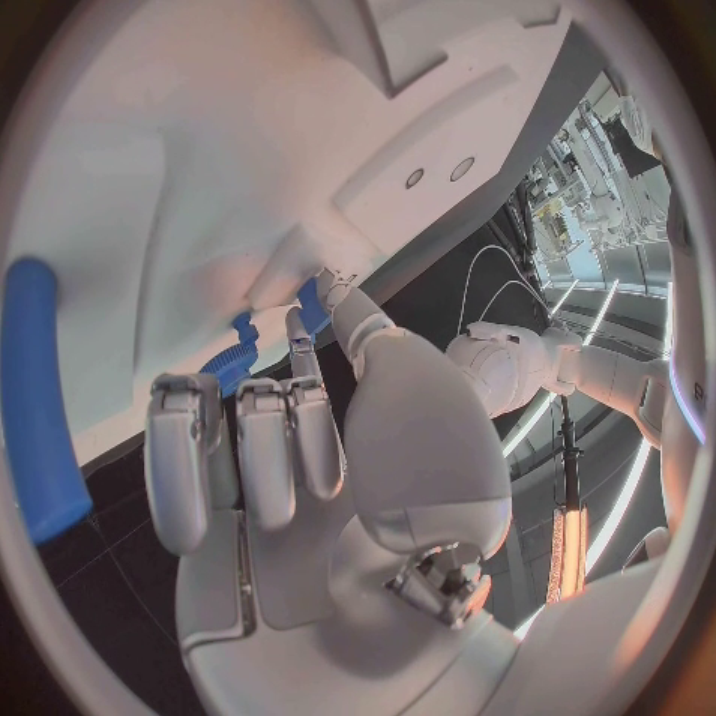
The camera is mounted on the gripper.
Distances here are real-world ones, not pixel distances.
| Euclidean point <255, 246>–point <406, 215> | 107 millimeters |
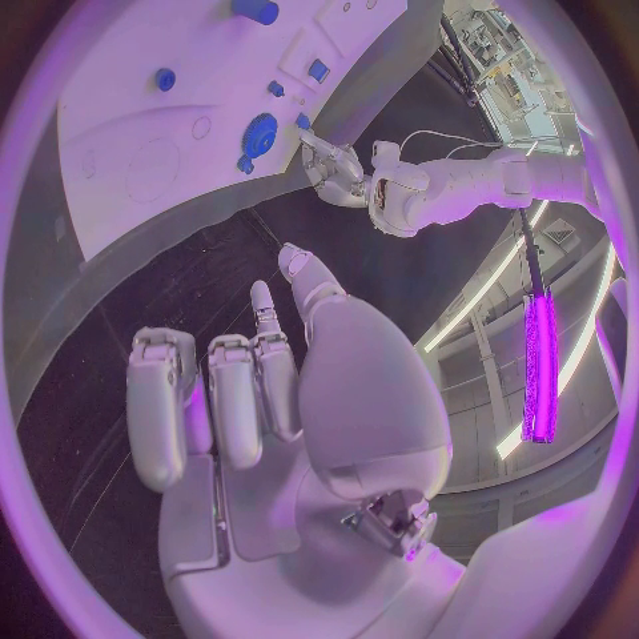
| Euclidean point <466, 364>–point <195, 208> | 3262 millimeters |
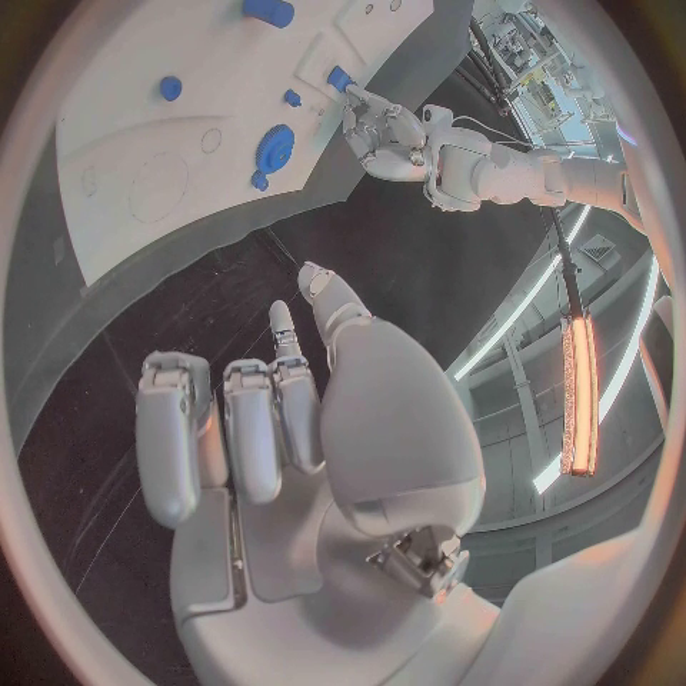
| Euclidean point <252, 197>–point <496, 388> | 3225 millimeters |
